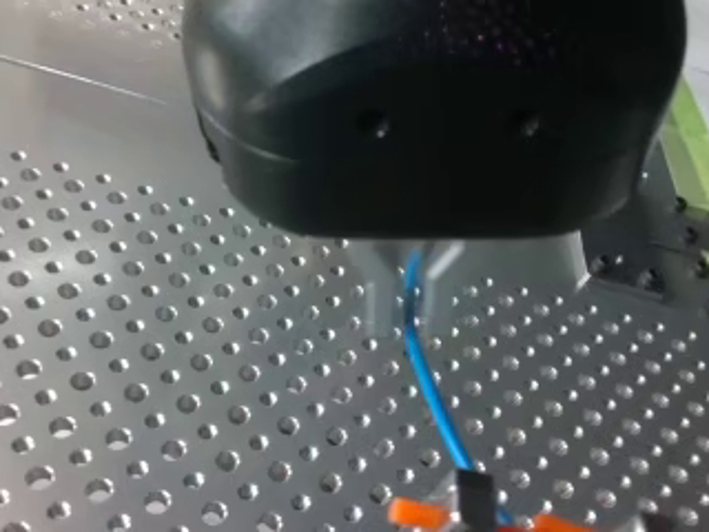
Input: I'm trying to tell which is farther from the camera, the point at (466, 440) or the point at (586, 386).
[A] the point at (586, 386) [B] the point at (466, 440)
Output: A
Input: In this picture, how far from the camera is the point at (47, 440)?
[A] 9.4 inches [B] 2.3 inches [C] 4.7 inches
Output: A
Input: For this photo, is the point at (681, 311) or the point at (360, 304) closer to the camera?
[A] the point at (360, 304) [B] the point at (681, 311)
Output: A
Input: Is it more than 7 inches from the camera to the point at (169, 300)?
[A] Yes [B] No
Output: A
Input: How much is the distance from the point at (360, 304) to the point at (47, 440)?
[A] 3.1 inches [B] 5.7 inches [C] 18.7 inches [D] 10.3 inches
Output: B
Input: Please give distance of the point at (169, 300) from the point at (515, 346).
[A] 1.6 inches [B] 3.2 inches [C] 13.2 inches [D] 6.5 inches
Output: D
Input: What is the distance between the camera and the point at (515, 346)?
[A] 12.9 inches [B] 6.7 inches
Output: A
